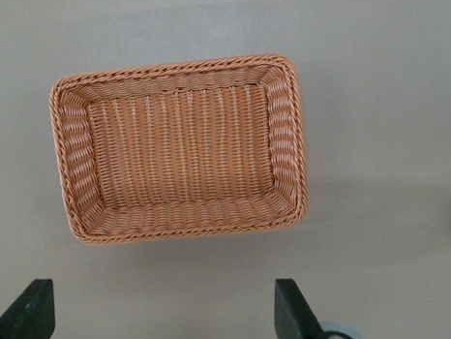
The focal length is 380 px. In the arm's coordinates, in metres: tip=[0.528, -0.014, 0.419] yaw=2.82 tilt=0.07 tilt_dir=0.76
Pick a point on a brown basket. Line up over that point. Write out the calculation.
Brown basket: pixel (184, 148)
Spot straight below the gripper: (191, 144)
Error right in the picture: about -0.011 m
Error up in the picture: about -0.006 m
Picture right, in the arm's axes = (cos(yaw), sin(yaw)) = (cos(2.82), sin(2.82)) = (-0.949, 0.316)
Picture up, in the arm's axes = (-sin(yaw), cos(yaw)) = (-0.316, -0.949)
Move = error right * picture right + error up * picture up = -0.011 * (-0.949, 0.316) + (-0.006) * (-0.316, -0.949) = (0.012, 0.002) m
Goal = tip + move = (0.528, -0.014) + (0.012, 0.002) = (0.540, -0.012) m
Length of the move = sqrt(0.012^2 + 0.002^2) = 0.012 m
Lined up to begin with (within 0.02 m)? 0.012 < 0.02, so yes
